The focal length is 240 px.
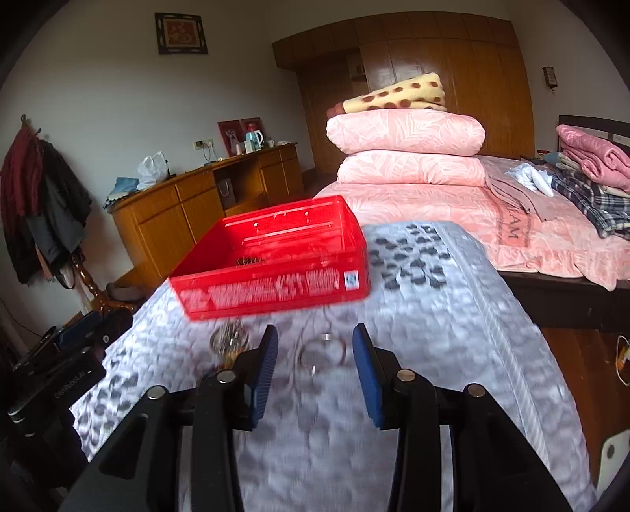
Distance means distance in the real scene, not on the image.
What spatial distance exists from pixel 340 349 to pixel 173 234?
1672 mm

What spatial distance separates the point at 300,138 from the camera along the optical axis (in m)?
3.647

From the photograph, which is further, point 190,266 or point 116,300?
point 116,300

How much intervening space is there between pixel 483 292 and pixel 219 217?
6.430ft

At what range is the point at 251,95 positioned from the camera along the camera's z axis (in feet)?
8.336

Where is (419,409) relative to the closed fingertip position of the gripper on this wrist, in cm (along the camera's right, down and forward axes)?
(2.9, 0.5, -7.2)

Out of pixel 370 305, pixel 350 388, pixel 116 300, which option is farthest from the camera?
pixel 116 300

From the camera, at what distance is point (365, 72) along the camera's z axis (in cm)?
248.2

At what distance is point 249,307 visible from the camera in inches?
11.06

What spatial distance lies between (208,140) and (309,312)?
2.581 metres

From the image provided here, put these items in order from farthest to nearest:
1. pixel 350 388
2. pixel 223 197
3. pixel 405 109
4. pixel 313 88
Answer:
pixel 313 88, pixel 223 197, pixel 405 109, pixel 350 388

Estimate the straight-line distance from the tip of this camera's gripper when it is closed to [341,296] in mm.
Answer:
148

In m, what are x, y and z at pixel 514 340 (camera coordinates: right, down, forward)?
(0.196, 0.071, 0.170)

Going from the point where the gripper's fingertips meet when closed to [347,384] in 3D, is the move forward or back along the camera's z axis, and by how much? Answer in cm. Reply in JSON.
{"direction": "forward", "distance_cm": 5.7}

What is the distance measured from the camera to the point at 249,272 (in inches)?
10.05

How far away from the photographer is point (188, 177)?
1540mm

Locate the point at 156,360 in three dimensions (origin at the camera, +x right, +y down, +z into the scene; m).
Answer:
(-0.196, 0.113, 0.237)

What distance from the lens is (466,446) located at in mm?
43

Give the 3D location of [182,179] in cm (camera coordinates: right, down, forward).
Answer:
(-97.2, -65.0, 149.8)

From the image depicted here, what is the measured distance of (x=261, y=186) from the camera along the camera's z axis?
2.343m

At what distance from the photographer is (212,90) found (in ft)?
6.551

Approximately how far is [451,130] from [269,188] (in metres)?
2.027

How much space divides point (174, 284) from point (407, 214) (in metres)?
0.689

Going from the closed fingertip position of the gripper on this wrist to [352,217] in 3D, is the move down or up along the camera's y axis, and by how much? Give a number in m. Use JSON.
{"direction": "up", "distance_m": 0.109}

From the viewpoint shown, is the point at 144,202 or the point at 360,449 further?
the point at 144,202

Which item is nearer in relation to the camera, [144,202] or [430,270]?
[430,270]

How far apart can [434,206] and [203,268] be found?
683 millimetres
